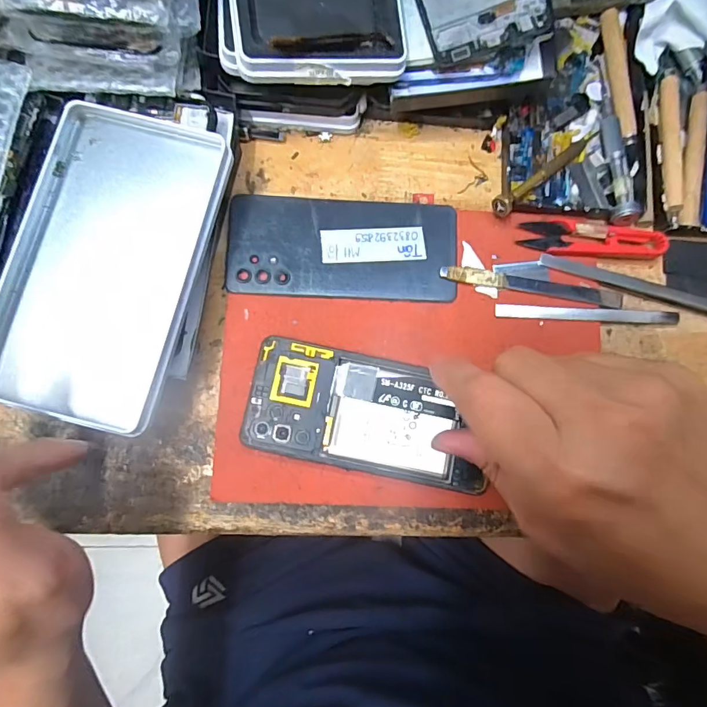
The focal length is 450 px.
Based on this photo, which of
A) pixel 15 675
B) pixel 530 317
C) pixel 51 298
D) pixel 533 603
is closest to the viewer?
pixel 15 675

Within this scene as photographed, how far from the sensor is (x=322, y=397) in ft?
0.937

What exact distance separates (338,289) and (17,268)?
19.0 centimetres

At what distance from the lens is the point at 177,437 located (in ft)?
0.949

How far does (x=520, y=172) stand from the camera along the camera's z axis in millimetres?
327

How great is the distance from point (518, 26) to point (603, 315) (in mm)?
189

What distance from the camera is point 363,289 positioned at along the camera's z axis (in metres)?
0.308

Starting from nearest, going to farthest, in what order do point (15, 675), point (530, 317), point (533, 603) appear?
1. point (15, 675)
2. point (530, 317)
3. point (533, 603)

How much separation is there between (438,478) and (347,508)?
6.1 centimetres

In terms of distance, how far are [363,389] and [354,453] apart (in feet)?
0.131

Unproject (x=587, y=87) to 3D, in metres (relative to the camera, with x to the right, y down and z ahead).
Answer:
(0.171, -0.195, 0.342)

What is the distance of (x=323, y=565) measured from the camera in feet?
1.439

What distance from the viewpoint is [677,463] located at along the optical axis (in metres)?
0.154

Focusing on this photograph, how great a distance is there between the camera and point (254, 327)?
297mm

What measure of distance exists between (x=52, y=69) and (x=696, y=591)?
1.334ft

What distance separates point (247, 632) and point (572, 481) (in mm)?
374

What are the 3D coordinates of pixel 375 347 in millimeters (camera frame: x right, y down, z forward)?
(14, -3, 301)

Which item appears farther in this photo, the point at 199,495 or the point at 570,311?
the point at 570,311

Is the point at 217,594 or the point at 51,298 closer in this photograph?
the point at 51,298

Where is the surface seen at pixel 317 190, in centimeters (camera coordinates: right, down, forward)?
(-2.6, -11.5, 32.3)

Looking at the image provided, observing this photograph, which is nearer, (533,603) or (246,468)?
(246,468)

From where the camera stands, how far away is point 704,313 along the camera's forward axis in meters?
0.322

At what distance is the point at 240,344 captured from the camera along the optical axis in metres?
0.294
